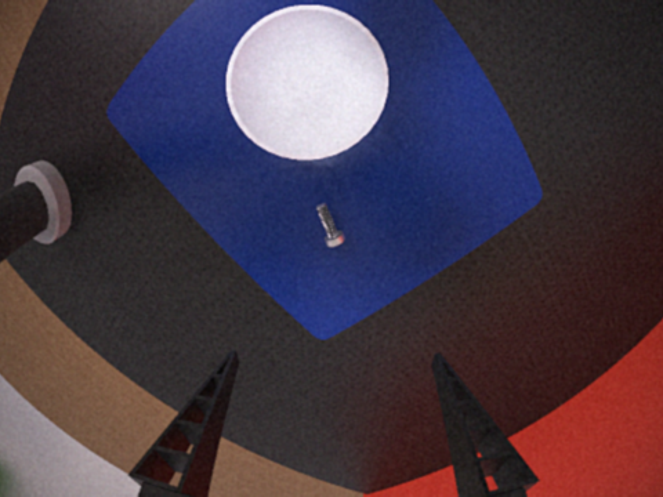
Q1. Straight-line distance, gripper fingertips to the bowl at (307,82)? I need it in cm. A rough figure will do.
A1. Around 18 cm, I'd say.

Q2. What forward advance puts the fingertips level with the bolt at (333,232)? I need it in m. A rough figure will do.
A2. The bolt at (333,232): 0.13 m.

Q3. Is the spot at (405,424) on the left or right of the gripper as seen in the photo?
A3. Confirmed: right.

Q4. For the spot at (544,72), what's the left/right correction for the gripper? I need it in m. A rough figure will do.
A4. Best guess: 0.17 m to the right.

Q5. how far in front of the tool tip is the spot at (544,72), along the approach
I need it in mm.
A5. Around 141 mm to go.

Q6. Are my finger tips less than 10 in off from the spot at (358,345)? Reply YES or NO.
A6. YES

